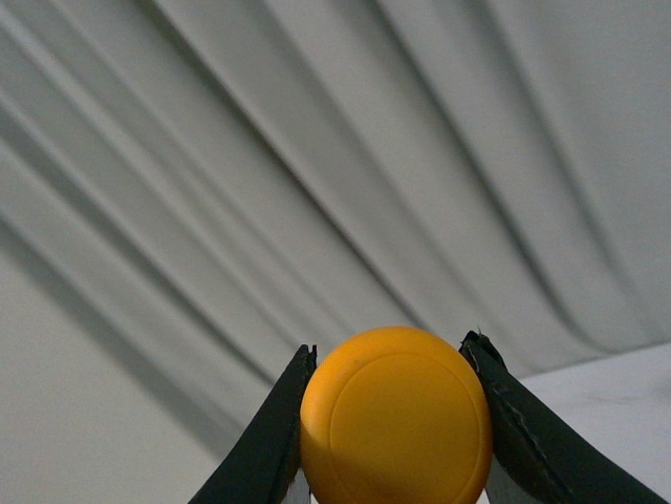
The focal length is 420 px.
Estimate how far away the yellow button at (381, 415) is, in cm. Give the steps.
Physical span ~ 3.5 cm
Edge pixels: (301, 415), (489, 415)
Span in pixels = 489 - 301 = 188 px
Depth = focal length * physical span / span in pixels = 420 * 3.5 / 188 = 7.8 cm
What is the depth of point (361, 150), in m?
0.448
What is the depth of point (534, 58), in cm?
33.7
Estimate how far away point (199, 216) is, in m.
0.587
